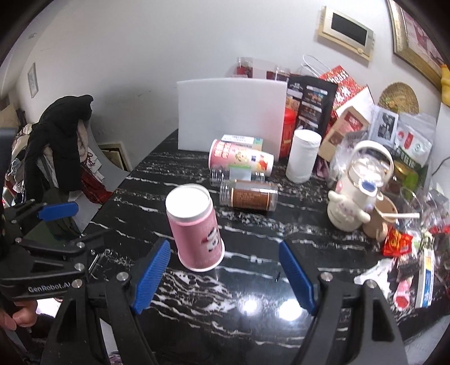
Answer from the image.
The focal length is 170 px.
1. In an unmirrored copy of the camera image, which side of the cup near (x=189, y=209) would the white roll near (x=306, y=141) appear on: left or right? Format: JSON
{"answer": "right"}
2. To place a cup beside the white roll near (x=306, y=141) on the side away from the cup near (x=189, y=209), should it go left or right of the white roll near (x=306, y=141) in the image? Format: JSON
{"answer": "right"}
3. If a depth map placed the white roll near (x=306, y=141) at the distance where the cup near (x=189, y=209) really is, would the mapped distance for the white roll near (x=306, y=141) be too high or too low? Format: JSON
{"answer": "too low"}
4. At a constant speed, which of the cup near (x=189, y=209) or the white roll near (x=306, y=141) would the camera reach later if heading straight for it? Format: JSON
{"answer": "the white roll"}
